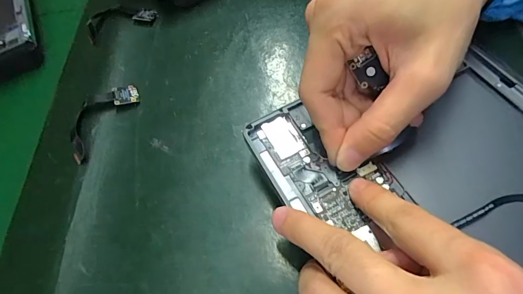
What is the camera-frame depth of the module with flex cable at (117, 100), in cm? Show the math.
Edges: (136, 87), (73, 156)
Physical size parallel to the image plane ≈ 7.3 cm
Size in pixels = sqrt((136 - 73)^2 + (156 - 87)^2) = 93 px
Focal length ≈ 340 px
Distance = focal length * physical size / size in pixels = 340 * 7.3 / 93 = 26.7 cm
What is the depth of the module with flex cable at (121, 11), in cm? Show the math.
Edges: (88, 36), (158, 12)
Physical size parallel to the image plane ≈ 6.9 cm
Size in pixels = sqrt((158 - 88)^2 + (36 - 12)^2) = 74 px
Distance = focal length * physical size / size in pixels = 340 * 6.9 / 74 = 31.7 cm
